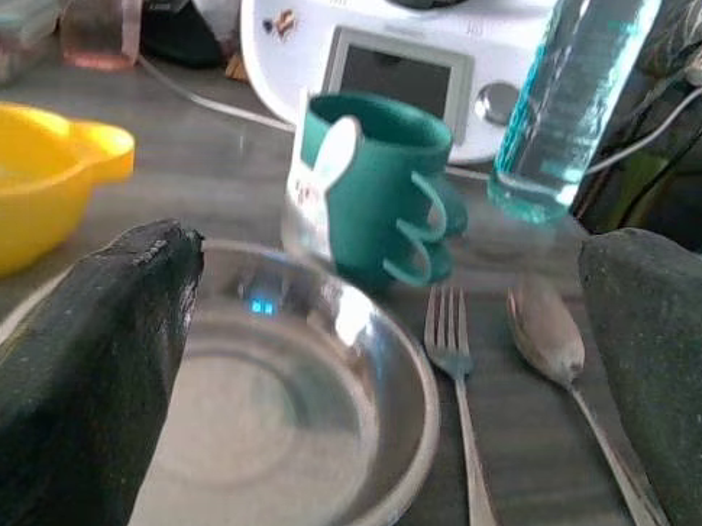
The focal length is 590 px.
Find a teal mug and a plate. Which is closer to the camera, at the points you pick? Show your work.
Teal mug: pixel (374, 206), depth: about 27.9 cm
Plate: pixel (295, 449), depth: about 21.9 cm
Comparison: 21.9 < 27.9
Closer to the camera: plate
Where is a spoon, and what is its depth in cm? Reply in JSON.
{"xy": [547, 336], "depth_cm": 30.3}
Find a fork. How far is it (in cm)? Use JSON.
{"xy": [447, 326], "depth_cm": 30.8}
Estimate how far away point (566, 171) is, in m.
0.45
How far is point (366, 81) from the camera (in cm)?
49.8
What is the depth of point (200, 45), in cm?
63.2
